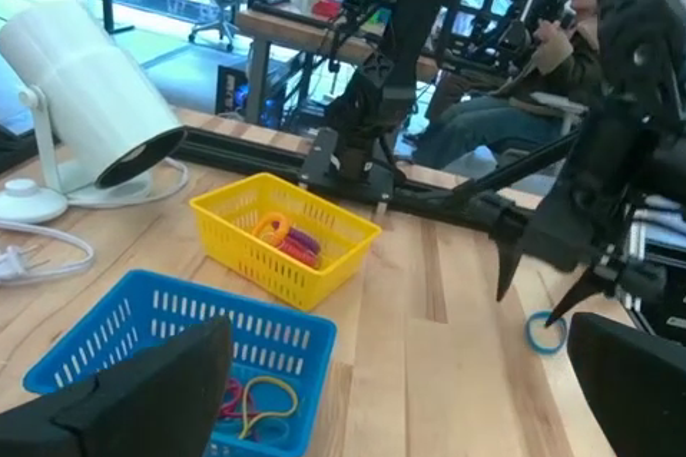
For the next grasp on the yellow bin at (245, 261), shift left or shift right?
left
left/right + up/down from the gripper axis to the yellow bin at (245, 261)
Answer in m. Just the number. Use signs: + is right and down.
[-0.120, 0.096]
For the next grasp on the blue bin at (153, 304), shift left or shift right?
left
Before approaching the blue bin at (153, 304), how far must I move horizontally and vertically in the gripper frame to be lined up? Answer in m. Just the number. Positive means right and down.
[-0.164, 0.094]
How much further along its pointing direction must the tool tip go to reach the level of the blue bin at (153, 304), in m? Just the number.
0.206
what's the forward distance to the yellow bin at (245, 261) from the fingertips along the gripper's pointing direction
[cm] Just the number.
29.8
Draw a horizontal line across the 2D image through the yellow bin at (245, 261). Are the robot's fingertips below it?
yes
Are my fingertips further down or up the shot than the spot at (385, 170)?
down
